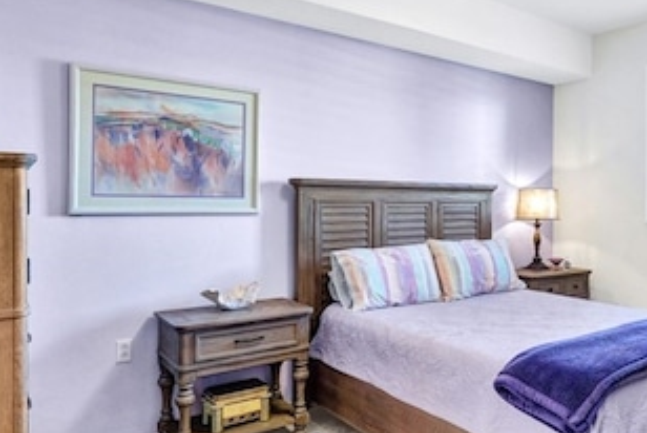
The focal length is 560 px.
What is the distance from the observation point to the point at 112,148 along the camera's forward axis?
3231mm

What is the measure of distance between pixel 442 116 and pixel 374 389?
2239 mm

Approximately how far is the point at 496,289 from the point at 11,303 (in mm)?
2755

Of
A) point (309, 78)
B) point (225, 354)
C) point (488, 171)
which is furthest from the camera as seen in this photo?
point (488, 171)

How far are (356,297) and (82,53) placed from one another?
188 centimetres

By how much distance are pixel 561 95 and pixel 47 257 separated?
405 centimetres

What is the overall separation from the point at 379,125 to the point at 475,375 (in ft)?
7.21

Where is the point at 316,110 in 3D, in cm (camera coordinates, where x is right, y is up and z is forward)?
(-1, 69, 377)

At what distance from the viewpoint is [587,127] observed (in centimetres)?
453

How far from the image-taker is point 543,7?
3912mm

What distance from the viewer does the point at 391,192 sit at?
394 centimetres

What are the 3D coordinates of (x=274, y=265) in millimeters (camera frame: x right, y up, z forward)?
(-259, -307, 3657)

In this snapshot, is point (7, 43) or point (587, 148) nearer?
point (7, 43)

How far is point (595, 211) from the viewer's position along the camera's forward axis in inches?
174

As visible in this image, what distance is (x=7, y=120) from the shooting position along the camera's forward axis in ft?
10.0

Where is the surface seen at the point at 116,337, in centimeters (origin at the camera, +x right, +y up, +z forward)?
(-101, -63, 324)

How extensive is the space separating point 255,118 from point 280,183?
1.40 feet

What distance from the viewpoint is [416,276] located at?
346 cm

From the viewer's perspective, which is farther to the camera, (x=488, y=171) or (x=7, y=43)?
(x=488, y=171)

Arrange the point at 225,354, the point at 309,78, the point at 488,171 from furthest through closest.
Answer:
the point at 488,171, the point at 309,78, the point at 225,354

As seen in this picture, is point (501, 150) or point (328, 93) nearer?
point (328, 93)

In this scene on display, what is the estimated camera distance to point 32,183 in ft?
10.1

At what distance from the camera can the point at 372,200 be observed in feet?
12.7
